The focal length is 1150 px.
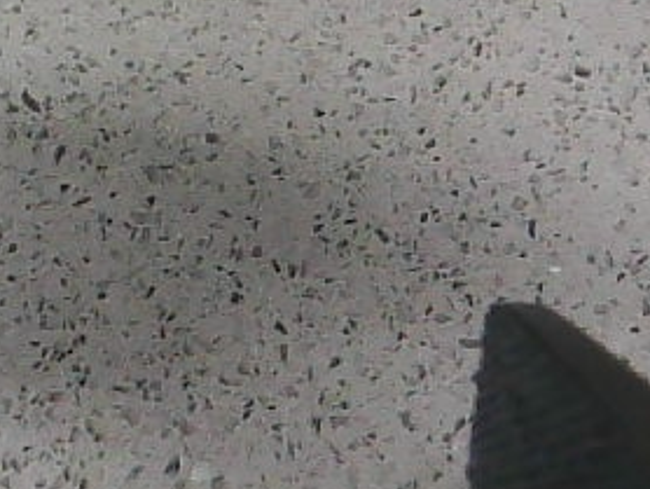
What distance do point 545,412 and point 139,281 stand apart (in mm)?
140

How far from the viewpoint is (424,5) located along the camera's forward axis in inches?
10.06

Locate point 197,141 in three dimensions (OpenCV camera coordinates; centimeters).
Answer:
(-2.7, -2.1, 24.2)

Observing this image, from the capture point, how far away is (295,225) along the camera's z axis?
0.790ft

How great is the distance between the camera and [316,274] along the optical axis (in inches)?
9.42

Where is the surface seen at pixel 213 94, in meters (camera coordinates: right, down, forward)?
(-0.023, -0.032, 0.245)

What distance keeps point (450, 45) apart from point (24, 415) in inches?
4.67

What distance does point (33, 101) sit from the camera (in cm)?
24.0

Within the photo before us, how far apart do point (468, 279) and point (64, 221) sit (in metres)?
0.083

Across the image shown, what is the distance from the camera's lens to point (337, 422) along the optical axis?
234mm

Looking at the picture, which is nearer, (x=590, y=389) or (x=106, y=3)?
(x=590, y=389)

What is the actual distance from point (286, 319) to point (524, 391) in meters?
0.128

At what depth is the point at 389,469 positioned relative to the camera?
23.3 cm

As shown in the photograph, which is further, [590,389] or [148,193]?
[148,193]

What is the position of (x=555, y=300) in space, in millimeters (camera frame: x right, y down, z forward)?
(45, 11, 244)

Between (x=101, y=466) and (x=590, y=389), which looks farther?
(x=101, y=466)

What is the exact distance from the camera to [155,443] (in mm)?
228

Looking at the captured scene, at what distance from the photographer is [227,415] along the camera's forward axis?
0.231m

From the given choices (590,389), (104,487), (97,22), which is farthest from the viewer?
(97,22)

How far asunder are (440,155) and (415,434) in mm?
57

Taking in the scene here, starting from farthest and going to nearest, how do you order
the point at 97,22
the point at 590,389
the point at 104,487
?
the point at 97,22 → the point at 104,487 → the point at 590,389

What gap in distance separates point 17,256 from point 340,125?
0.073m

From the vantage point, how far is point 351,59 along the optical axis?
0.822 ft
